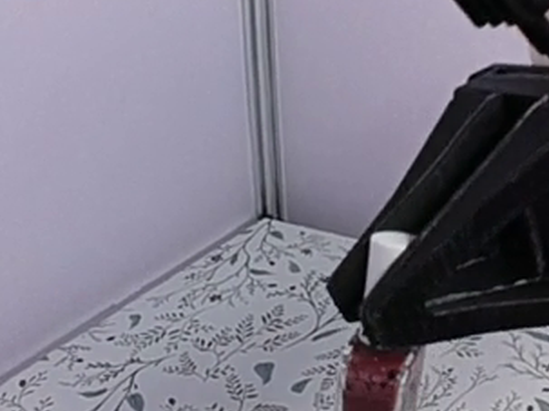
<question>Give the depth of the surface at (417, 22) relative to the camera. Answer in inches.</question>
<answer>27.3 in</answer>
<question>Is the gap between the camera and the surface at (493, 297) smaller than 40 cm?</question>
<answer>yes</answer>
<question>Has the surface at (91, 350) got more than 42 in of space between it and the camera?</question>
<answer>no</answer>
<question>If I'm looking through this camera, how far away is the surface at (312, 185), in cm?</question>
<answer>86.6 cm</answer>
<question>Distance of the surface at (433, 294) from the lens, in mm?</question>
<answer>160 mm</answer>
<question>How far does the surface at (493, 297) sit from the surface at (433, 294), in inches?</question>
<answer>0.7 in</answer>
